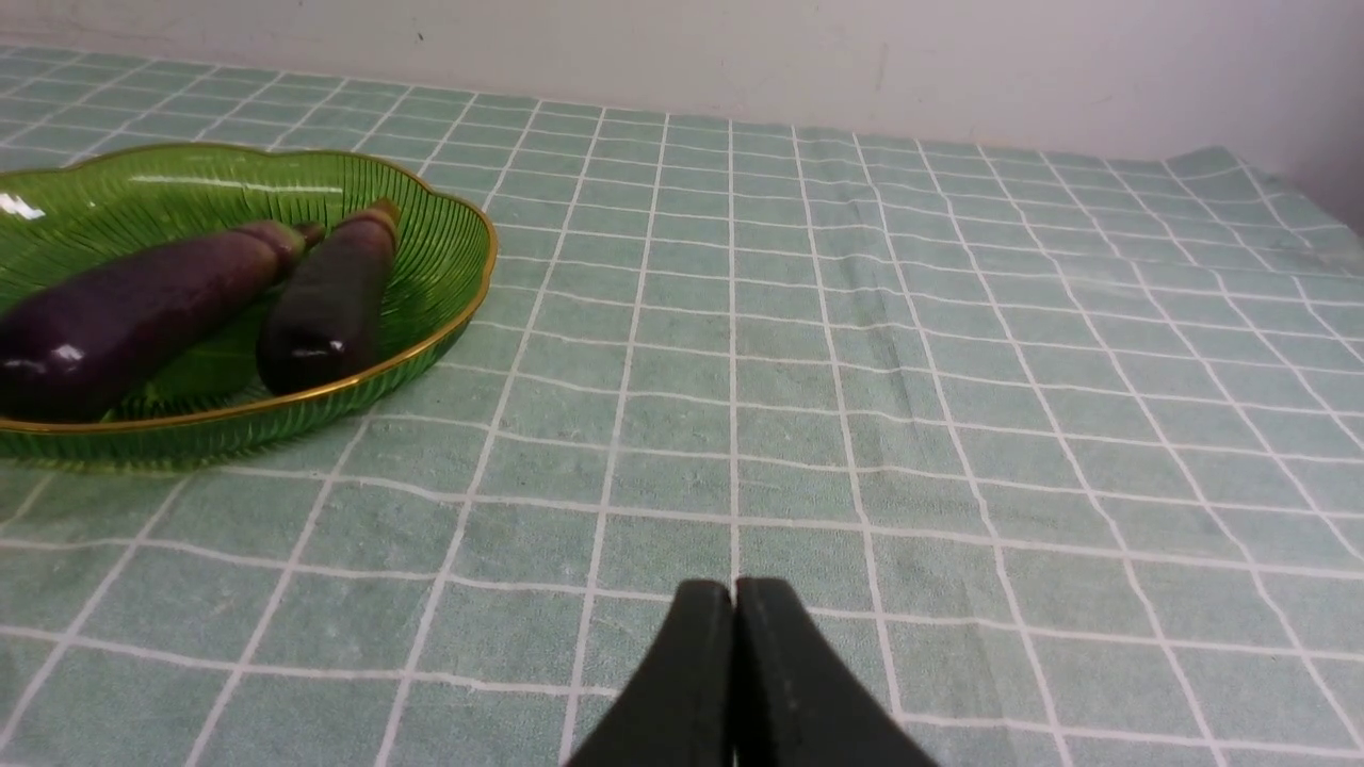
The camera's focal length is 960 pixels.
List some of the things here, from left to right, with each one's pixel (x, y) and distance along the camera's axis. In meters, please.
- purple eggplant: [71, 349]; 0.339 m
- green bowl: [210, 404]; 0.375 m
- purple eggplant: [322, 328]; 0.358 m

